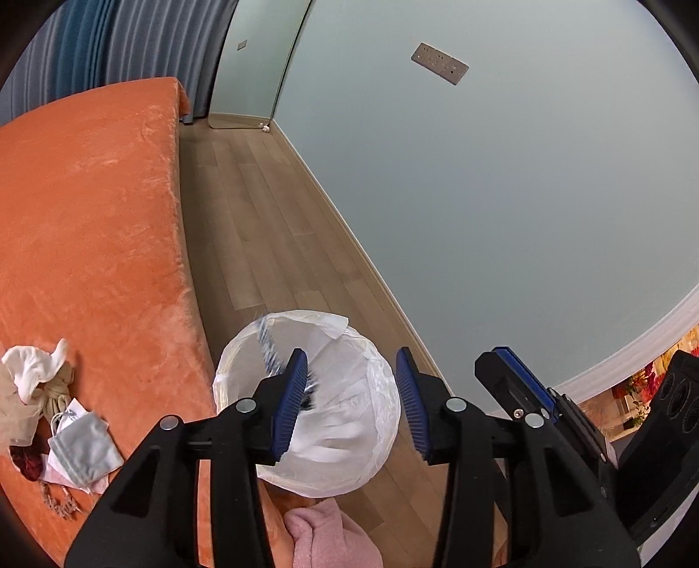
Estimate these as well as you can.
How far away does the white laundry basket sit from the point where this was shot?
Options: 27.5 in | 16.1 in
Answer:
16.1 in
